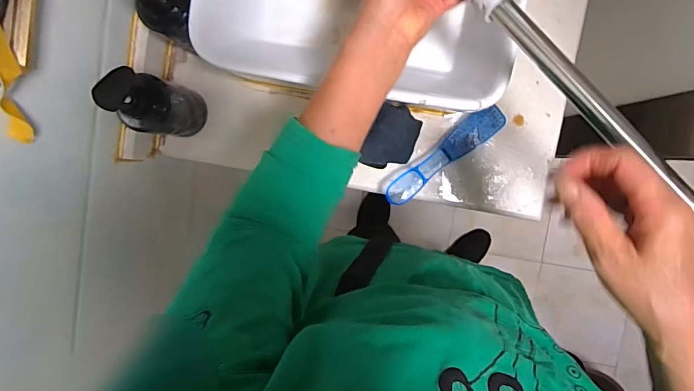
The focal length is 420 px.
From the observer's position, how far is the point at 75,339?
548mm

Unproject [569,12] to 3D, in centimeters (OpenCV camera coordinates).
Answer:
(29.9, -24.5, 56.0)

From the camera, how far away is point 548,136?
0.577 metres

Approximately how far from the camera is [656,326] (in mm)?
268

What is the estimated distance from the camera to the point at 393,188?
57.7 centimetres

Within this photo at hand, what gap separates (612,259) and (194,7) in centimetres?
47.7

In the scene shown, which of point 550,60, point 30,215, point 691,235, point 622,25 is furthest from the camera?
point 622,25

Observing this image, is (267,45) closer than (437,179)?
Yes

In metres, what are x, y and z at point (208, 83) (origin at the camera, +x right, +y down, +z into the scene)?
(-0.196, -0.159, 0.602)

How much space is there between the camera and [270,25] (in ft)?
1.797

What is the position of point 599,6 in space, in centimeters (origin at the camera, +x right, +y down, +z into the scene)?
(44.8, -33.5, 74.0)

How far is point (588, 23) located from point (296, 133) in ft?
2.211

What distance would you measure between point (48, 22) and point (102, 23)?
0.085m

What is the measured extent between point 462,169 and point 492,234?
2.567 feet

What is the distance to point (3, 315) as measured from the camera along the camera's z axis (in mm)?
443

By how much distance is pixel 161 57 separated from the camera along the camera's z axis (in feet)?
1.991

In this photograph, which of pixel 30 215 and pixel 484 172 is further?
pixel 484 172

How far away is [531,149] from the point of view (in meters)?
0.583

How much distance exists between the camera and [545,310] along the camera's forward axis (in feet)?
4.019

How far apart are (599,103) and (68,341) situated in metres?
0.643

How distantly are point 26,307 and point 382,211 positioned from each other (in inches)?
38.71

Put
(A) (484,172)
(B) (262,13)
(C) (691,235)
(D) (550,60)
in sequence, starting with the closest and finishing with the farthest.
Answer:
1. (C) (691,235)
2. (D) (550,60)
3. (B) (262,13)
4. (A) (484,172)
